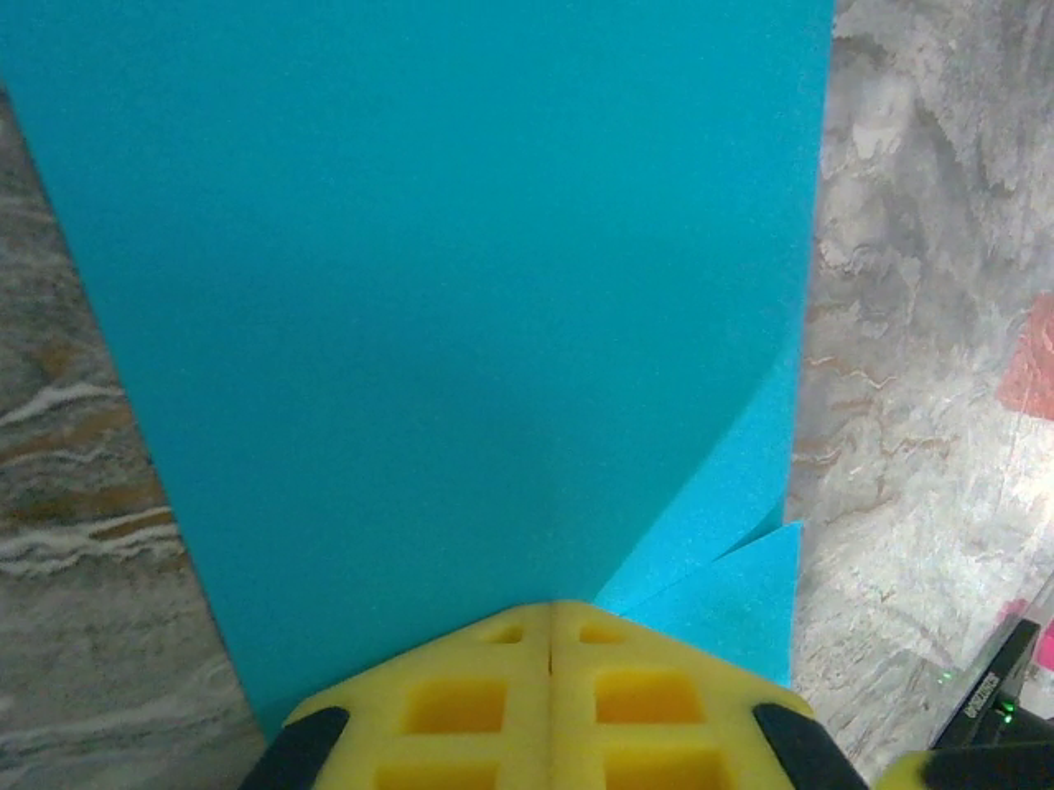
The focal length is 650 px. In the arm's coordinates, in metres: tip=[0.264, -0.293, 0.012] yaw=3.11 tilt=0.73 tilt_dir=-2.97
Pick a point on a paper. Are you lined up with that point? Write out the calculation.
Paper: at (445, 297)
Spot straight below the gripper: (540, 636)
Error right in the picture ≈ -0.015 m
Error up in the picture ≈ 0.051 m
Picture right, in the arm's axes = (cos(yaw), sin(yaw)) = (cos(3.11), sin(3.11)) = (-1.000, 0.032)
Picture up, in the arm's axes = (-sin(yaw), cos(yaw)) = (-0.032, -1.000)
Move = error right × picture right + error up × picture up = -0.015 × (-1.000, 0.032) + 0.051 × (-0.032, -1.000) = (0.013, -0.051) m
Target = tip + move = (0.264, -0.293) + (0.013, -0.051) = (0.277, -0.344) m
Length of the move = √(0.013² + (-0.051)²) = 0.053 m
Lined up (within 0.02 m)? 0.053 ≥ 0.02, so no
